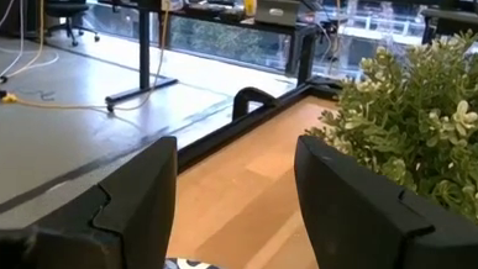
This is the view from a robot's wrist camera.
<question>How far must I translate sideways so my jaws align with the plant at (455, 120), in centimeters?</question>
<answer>That's 13.5 centimeters to the right.</answer>
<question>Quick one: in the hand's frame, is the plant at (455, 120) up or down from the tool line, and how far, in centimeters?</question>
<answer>Move 4.2 centimeters down.</answer>
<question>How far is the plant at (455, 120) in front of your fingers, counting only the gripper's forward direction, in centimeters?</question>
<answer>Around 11.3 centimeters to go.</answer>
